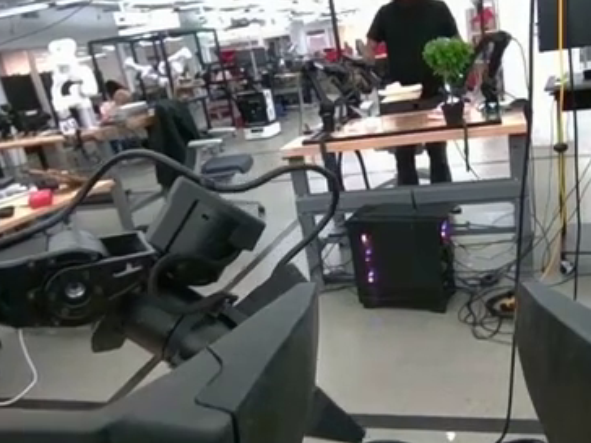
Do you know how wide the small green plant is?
0.7 ft
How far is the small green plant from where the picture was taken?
8.1 ft
